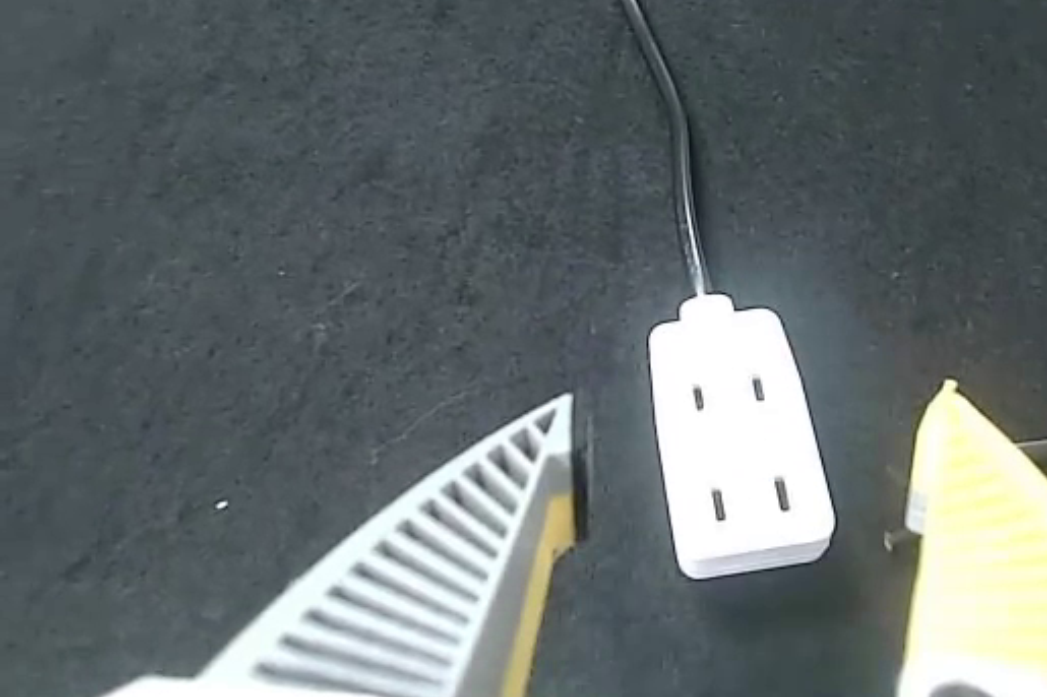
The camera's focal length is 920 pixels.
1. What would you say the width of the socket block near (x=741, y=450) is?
The physical width of the socket block near (x=741, y=450) comes out to 2.9 centimetres.
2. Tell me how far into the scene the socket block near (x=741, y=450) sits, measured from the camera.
The z-distance from the camera to the socket block near (x=741, y=450) is 17.1 centimetres.
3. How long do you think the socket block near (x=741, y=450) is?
At its longest, the socket block near (x=741, y=450) measures roughly 5.6 centimetres.
